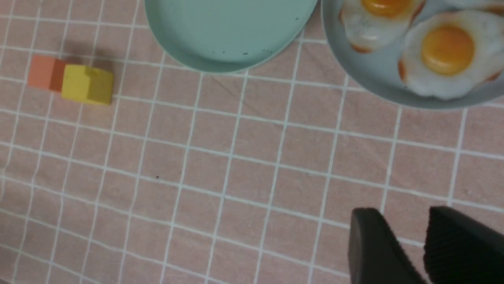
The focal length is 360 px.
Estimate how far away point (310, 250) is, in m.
0.316
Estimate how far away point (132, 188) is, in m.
0.380
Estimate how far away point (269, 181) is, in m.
0.333
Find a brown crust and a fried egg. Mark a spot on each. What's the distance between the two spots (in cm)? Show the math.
Brown crust: at (401, 68), depth ≈ 29.4 cm
Fried egg: at (452, 57), depth ≈ 28.0 cm
Difference in the image plane ≈ 3.4 cm
Depth difference = 29.4 - 28.0 = 1.4 cm
Total distance = √(difference in the image plane² + depth difference²) = √(3.4² + 1.4²) = 3.7 cm
